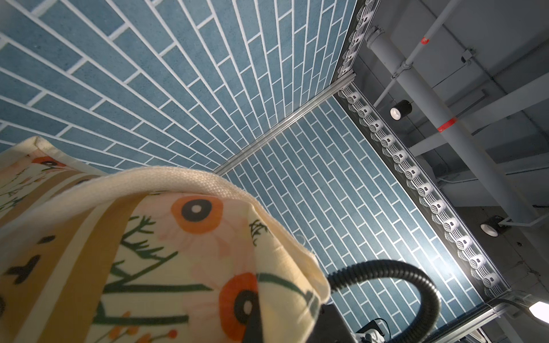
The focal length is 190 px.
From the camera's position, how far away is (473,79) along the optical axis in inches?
77.93

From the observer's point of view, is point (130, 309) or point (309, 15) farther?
point (309, 15)

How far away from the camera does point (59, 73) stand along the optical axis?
0.284 m

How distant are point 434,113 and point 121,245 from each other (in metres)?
2.422

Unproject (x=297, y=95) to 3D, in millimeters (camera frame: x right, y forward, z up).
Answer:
(114, 753, 323)

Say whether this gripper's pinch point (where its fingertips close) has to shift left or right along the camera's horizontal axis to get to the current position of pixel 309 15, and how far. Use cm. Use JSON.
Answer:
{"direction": "right", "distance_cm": 9.8}

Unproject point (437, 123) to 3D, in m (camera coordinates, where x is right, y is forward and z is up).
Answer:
(1.588, 1.806, 0.533)

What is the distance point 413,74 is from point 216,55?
2133 millimetres

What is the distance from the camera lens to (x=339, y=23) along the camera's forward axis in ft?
1.769

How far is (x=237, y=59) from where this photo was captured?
443 mm

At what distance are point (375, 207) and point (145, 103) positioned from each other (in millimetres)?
836

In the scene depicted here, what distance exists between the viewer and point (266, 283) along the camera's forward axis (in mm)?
77

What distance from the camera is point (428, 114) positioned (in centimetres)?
182.0

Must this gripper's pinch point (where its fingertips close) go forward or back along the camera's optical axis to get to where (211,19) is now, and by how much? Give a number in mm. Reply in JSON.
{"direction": "forward", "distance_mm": 249}

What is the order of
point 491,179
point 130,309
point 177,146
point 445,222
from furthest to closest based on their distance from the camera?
point 491,179
point 445,222
point 177,146
point 130,309

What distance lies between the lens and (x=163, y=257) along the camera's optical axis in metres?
0.088

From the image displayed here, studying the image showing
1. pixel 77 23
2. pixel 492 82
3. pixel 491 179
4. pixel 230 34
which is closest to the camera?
pixel 77 23

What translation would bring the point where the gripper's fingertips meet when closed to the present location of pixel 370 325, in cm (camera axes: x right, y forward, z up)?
(21.1, 30.0, -22.2)

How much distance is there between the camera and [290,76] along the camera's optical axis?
0.618 m

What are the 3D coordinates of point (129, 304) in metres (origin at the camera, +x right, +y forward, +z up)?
(-0.057, 0.078, -0.046)

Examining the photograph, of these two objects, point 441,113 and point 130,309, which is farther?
point 441,113

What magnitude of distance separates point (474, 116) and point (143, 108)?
2.670 meters

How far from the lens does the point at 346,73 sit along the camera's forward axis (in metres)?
0.828

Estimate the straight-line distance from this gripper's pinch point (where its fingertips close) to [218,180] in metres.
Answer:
0.065

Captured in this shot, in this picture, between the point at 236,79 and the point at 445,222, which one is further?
the point at 445,222

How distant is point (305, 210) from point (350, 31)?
0.602 meters

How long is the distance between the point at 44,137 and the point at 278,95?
1.900 ft
